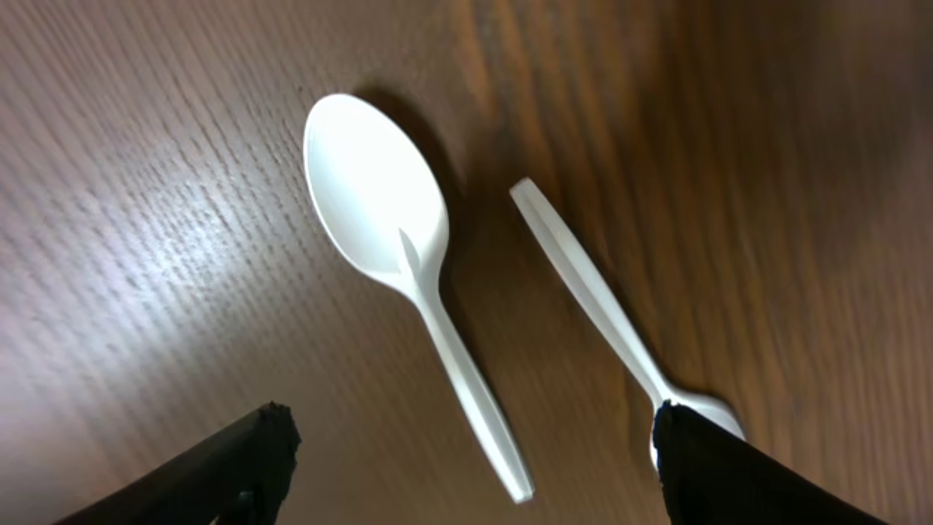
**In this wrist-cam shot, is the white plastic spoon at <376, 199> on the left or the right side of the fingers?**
Left.

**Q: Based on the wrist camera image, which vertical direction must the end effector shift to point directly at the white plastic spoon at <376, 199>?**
Up.

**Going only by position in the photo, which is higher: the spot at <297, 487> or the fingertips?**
The fingertips.

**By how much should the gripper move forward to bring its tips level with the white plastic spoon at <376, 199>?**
Around 7.0 cm.

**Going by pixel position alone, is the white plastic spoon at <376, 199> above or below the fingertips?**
Above.

